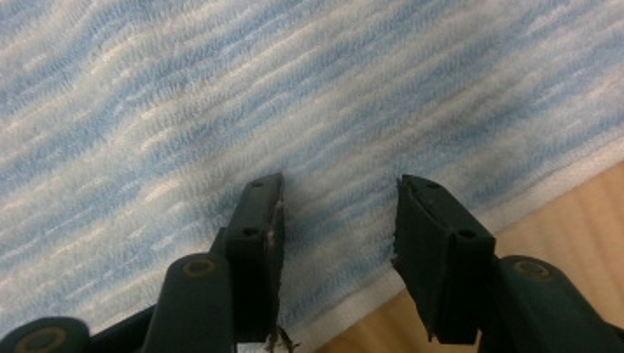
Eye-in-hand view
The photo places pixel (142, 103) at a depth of 4.5 inches.
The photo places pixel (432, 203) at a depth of 3.3 inches.
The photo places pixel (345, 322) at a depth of 4.7 inches.
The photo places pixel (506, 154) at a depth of 4.7 inches.
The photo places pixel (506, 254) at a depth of 4.7 inches.
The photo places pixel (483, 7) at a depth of 4.6 inches.
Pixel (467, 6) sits 4.6 inches from the camera.
